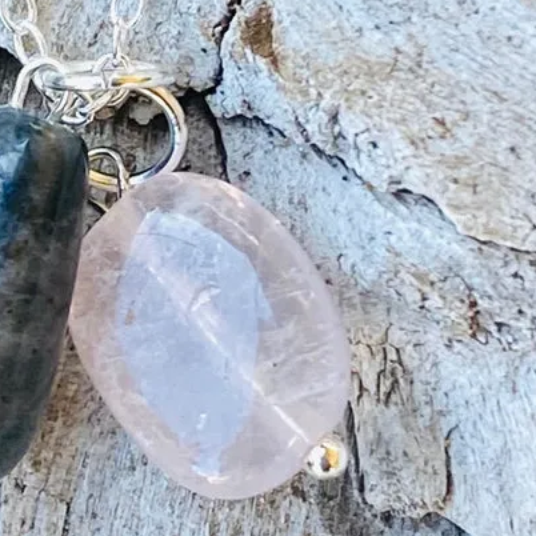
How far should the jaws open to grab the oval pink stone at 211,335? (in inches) 0.4
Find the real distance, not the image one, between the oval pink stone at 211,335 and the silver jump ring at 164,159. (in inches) 0.3
